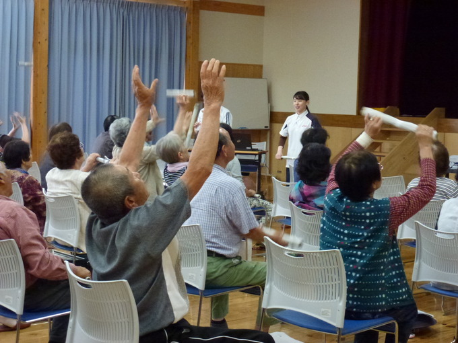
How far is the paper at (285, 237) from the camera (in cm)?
472.0
